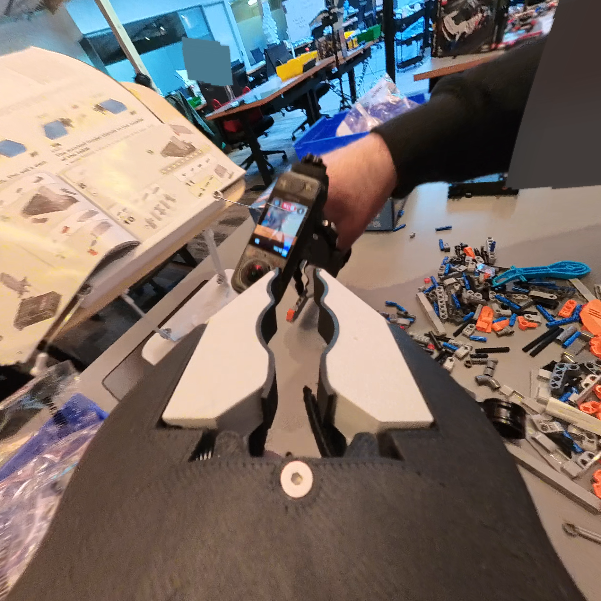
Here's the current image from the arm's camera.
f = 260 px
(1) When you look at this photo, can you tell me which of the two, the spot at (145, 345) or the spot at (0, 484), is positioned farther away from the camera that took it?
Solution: The spot at (145, 345).
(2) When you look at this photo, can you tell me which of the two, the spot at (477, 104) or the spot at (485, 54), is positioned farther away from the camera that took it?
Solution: The spot at (485, 54).
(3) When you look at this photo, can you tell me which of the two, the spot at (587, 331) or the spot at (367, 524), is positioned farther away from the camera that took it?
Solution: The spot at (587, 331).
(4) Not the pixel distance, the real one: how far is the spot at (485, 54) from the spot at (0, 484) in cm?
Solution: 209.4 cm.
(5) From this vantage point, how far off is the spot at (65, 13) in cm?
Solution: 453.2 cm.
